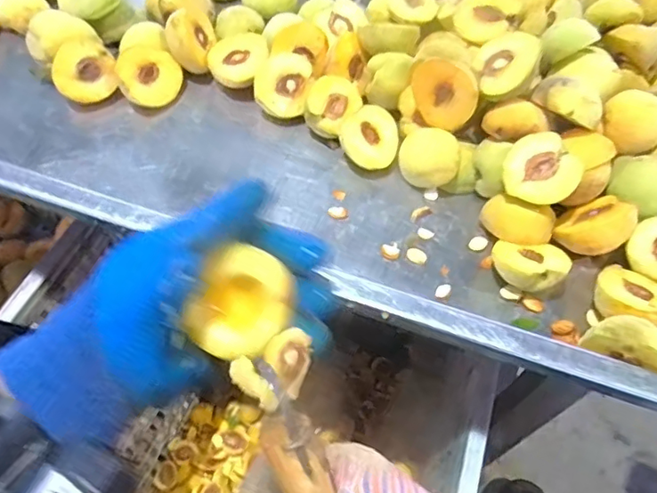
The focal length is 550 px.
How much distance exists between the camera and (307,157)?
53.1cm

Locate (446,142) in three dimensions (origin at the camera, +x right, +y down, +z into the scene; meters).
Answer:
(0.108, -0.095, 0.508)

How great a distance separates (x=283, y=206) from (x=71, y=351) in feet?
0.86

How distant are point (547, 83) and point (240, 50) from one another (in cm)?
29.8

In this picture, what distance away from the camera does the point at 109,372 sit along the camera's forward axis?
0.26 meters

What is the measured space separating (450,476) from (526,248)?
0.23 m

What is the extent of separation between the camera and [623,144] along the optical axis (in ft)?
1.61

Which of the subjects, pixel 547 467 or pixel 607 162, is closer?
pixel 607 162

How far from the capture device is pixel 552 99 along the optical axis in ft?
1.52

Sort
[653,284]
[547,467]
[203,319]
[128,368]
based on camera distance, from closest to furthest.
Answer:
[128,368] < [203,319] < [653,284] < [547,467]

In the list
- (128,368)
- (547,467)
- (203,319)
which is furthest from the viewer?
(547,467)

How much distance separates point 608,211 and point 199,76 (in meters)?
0.41

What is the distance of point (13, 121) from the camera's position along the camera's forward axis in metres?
0.54

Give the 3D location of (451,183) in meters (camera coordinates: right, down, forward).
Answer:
(0.113, -0.057, 0.506)

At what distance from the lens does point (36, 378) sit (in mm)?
250

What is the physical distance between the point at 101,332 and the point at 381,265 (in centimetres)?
25.8

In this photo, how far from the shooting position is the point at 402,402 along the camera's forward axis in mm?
761

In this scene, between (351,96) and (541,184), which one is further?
(351,96)

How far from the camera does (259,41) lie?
56.7 centimetres

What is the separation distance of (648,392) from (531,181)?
0.18 m

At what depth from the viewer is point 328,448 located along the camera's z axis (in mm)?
263

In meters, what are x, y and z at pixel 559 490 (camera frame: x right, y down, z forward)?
(0.306, 0.324, 0.736)
